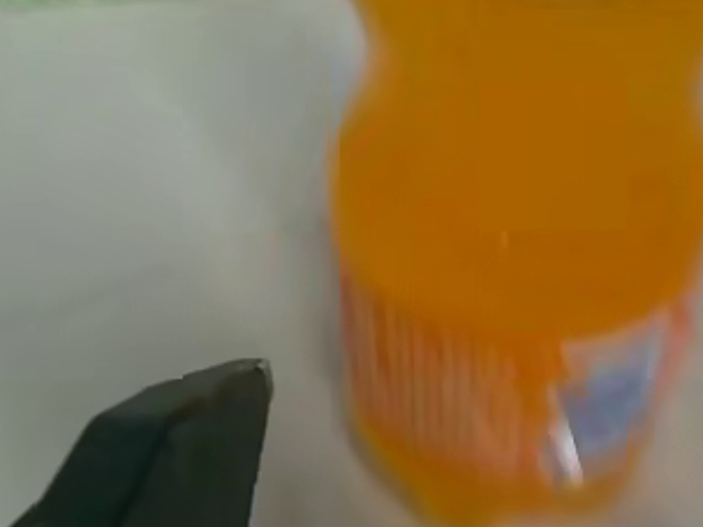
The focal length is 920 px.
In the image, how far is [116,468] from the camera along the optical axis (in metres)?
0.07

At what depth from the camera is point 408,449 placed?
0.15 metres

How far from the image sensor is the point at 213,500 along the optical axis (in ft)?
0.28

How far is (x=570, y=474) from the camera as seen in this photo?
0.14 meters

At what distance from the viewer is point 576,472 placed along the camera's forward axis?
0.472ft

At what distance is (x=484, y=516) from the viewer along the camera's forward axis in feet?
0.51

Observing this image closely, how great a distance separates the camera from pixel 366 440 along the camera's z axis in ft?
0.56
